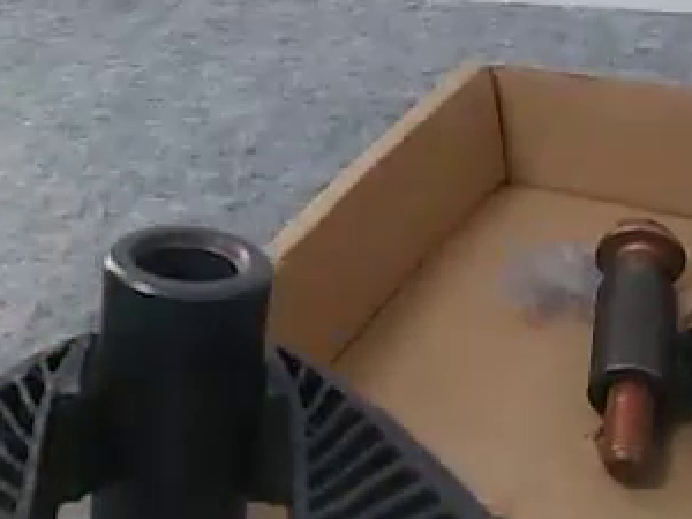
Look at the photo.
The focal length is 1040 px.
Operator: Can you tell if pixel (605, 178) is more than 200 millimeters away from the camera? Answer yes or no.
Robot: Yes
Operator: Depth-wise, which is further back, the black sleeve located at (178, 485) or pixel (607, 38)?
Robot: pixel (607, 38)
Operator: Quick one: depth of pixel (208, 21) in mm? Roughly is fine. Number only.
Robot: 472
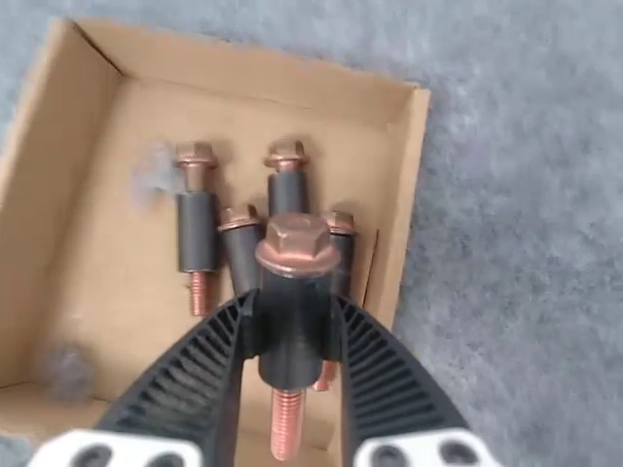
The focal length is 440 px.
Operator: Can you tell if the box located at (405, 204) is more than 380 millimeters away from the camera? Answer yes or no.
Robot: No
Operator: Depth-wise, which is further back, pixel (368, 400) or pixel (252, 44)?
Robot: pixel (252, 44)
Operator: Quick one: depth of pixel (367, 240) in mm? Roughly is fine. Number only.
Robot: 224
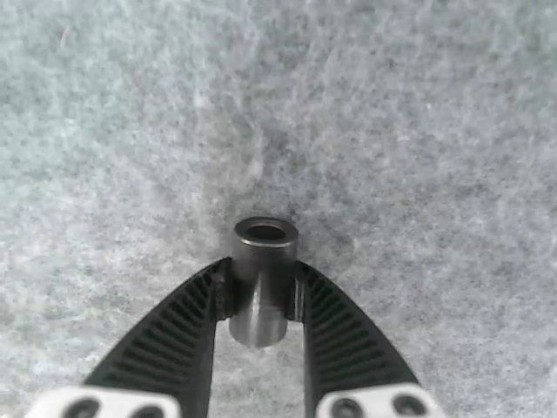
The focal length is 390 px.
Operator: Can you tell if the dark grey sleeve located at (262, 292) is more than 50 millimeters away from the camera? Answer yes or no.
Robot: Yes
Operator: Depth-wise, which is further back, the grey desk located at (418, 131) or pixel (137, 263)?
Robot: pixel (137, 263)
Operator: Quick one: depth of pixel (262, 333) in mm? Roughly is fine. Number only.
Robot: 118
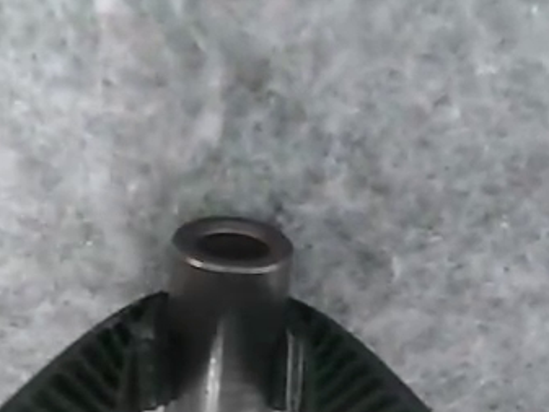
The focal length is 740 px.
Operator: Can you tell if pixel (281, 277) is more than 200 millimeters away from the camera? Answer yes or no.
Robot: No
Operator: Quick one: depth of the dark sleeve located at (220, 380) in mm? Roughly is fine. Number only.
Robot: 113
